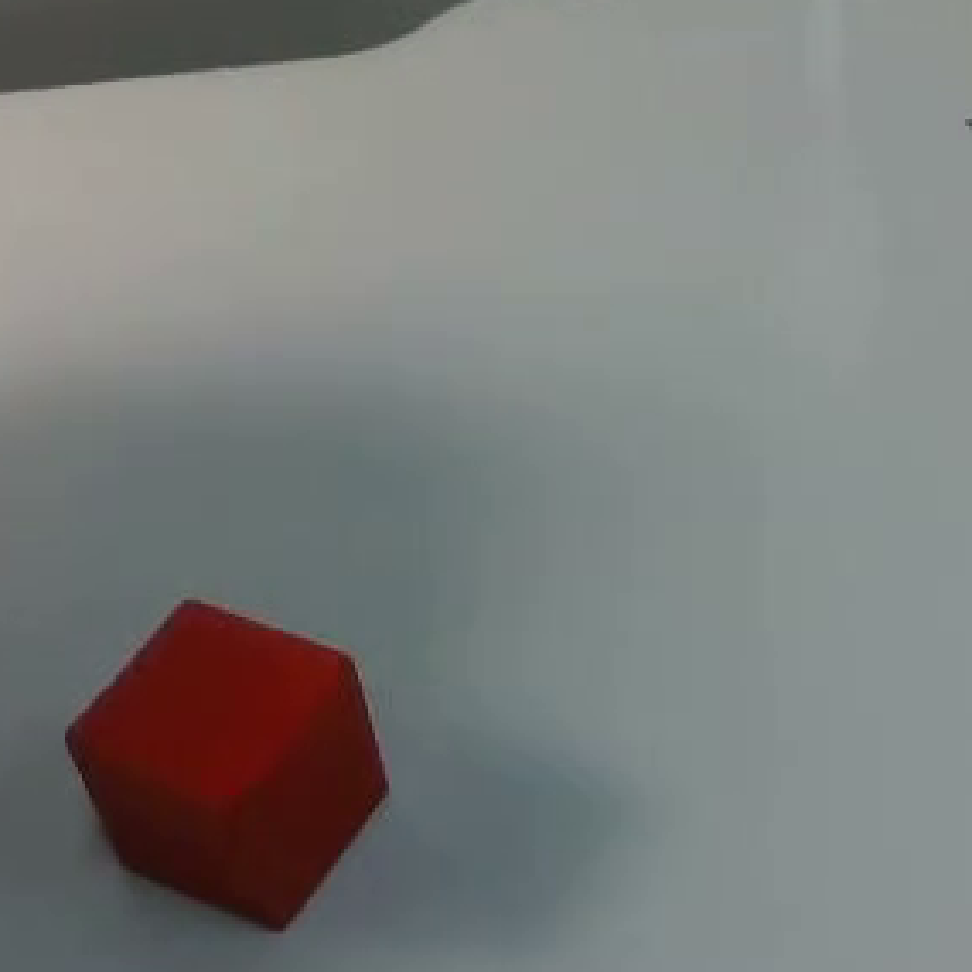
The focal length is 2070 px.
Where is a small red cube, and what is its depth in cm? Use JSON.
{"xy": [237, 765], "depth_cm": 46.7}
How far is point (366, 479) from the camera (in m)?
0.60
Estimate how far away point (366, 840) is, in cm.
51.3
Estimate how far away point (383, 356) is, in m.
0.63
